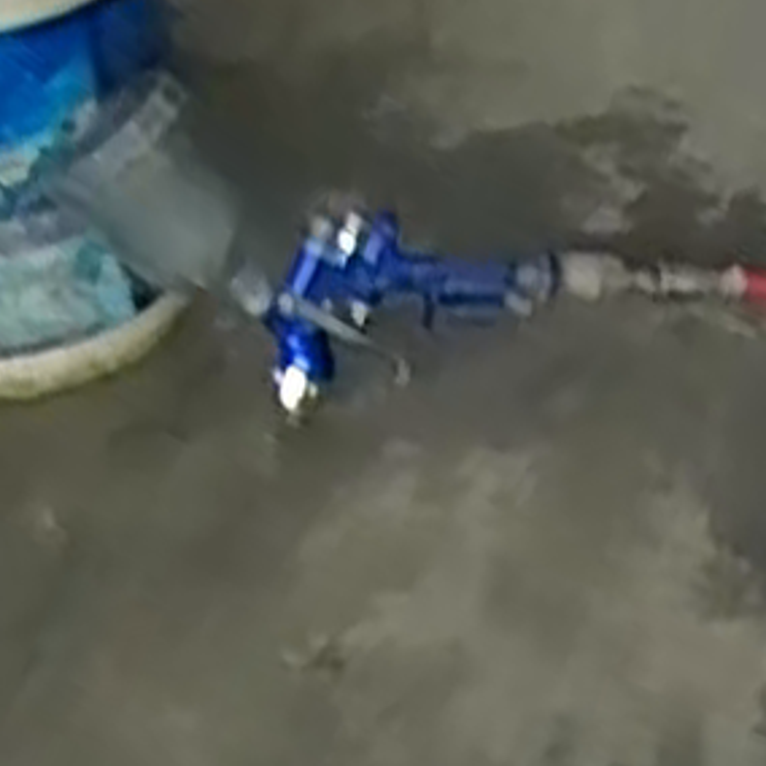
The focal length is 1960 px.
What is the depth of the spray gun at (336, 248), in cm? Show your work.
Edges: (103, 111), (528, 313)
Physical size: about 30.5 cm
Size in pixels = sqrt((528 - 103)^2 + (313 - 111)^2) = 471 px
Distance from the camera = focal length * physical size / size in pixels = 1960 * 30.5 / 471 = 126.9 cm
